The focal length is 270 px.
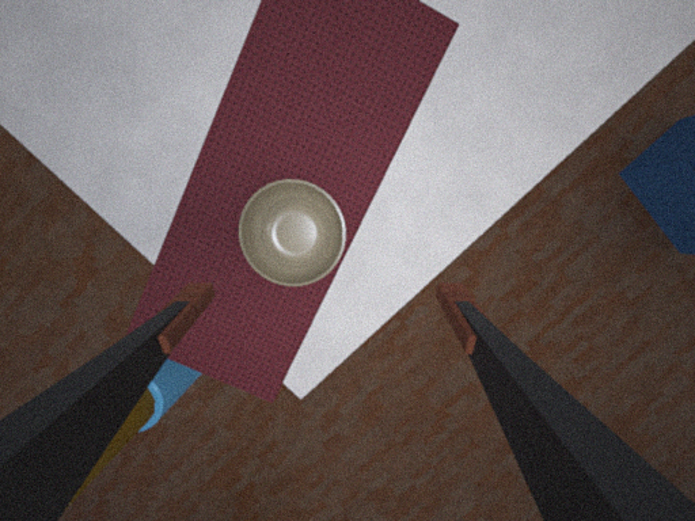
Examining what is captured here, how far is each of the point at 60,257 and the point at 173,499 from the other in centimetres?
134.5

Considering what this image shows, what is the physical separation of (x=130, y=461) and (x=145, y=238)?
170.3 cm

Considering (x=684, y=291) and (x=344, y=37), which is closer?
(x=344, y=37)

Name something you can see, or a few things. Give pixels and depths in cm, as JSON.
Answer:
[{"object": "bowl", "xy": [292, 232], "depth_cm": 34.2}]

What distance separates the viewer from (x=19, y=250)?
121.3cm

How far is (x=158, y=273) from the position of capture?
34.9 cm

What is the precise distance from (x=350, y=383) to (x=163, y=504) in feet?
3.907

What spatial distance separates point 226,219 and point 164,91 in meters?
0.163

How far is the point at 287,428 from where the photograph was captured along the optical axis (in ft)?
4.475

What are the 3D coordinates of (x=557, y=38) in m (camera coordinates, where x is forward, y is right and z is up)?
(0.321, 0.251, 0.266)

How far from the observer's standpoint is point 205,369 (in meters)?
0.369

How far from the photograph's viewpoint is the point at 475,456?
141.0 cm

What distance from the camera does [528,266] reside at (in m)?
1.275

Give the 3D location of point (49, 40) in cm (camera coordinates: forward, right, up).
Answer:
(31.0, -34.4, 25.5)

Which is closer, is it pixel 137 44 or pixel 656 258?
pixel 137 44

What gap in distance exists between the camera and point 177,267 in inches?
13.72

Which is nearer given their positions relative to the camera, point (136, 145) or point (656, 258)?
point (136, 145)

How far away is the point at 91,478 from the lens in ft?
0.859
